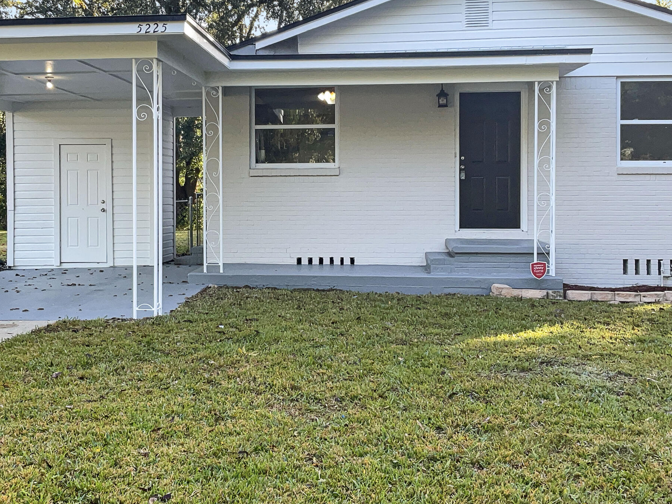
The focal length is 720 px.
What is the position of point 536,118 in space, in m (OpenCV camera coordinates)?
(2.77, -1.86, 10.29)

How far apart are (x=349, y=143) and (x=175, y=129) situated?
200 inches

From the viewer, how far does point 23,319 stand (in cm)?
777

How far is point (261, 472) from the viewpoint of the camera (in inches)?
143

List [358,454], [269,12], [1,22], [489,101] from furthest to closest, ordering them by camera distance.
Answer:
[269,12], [489,101], [1,22], [358,454]

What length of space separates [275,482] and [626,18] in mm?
9802

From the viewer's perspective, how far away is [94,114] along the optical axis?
12248 mm

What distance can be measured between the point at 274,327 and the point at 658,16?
752 cm

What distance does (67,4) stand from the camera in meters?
19.2

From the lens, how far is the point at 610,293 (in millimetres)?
9770

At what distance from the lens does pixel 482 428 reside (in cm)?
433

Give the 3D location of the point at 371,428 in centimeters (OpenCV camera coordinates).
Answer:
(21, 104, 428)

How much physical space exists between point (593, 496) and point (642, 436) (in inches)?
39.9

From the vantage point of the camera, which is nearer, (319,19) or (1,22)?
(1,22)

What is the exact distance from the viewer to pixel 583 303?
918 cm

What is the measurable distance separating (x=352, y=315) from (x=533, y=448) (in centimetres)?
406

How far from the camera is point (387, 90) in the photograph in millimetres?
11167

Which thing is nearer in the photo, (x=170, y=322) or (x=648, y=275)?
(x=170, y=322)

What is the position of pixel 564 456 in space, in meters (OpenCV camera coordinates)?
(1.20, 1.08, 3.91)

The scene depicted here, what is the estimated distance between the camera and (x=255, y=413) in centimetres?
452

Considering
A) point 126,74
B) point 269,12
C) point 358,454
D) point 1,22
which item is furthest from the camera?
point 269,12

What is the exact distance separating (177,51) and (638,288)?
23.2ft

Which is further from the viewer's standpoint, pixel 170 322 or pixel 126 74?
pixel 126 74
